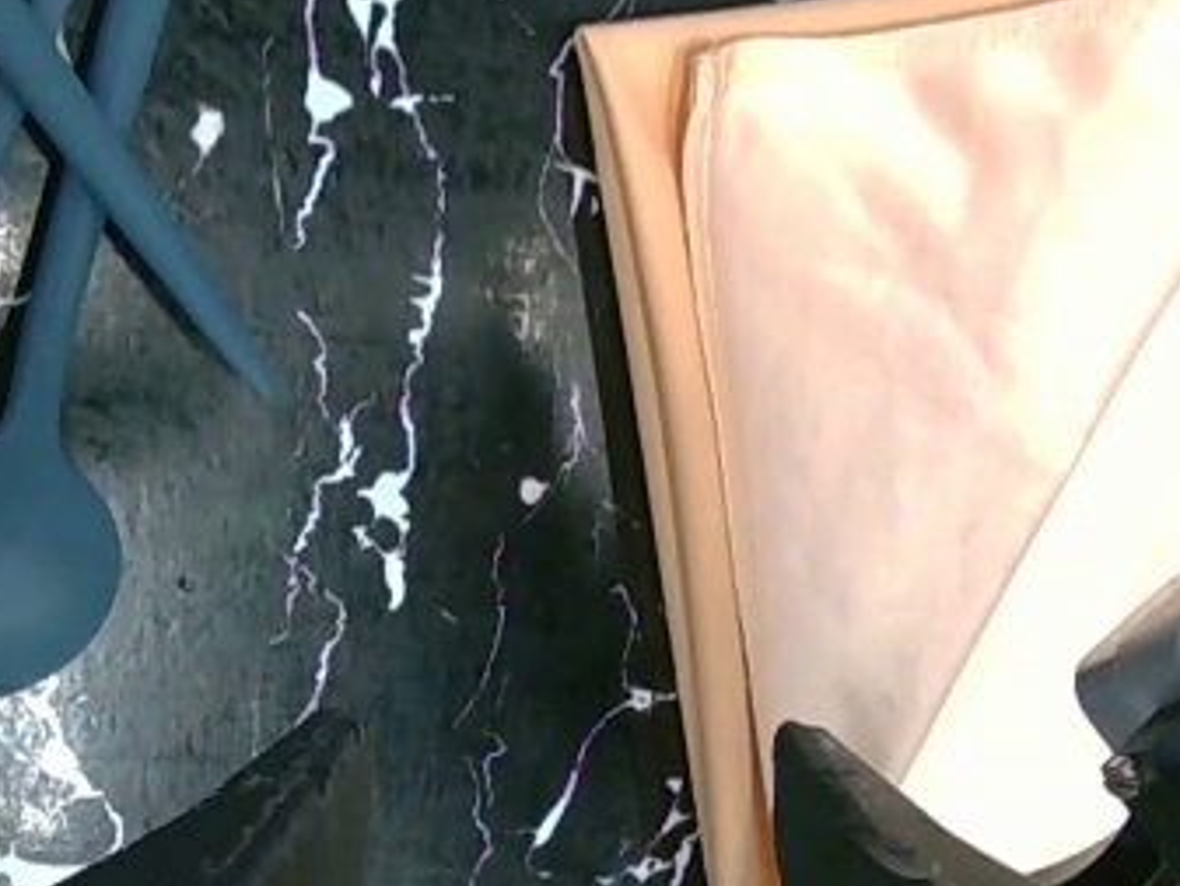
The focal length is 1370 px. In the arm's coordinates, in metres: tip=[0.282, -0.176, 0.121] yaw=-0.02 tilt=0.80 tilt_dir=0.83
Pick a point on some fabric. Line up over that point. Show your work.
Fabric: pixel (968, 243)
Going straight down, the gripper lands at: (225, 528)
Gap right in the picture ≈ 0.177 m
Gap up in the picture ≈ 0.046 m
Picture right, in the arm's axes = (cos(yaw), sin(yaw)) = (cos(-0.02), sin(-0.02)) = (1.000, -0.020)
Picture up, in the arm's axes = (-sin(yaw), cos(yaw)) = (0.020, 1.000)
Move = gap right · picture right + gap up · picture up = 0.177 · (1.000, -0.020) + 0.046 · (0.020, 1.000) = (0.178, 0.042) m
Goal = tip + move = (0.282, -0.176) + (0.178, 0.042) = (0.460, -0.134) m
Length of the move = √(0.178² + 0.042²) = 0.183 m
Lined up before the move (within 0.02 m)? 0.183 ≥ 0.02, so no
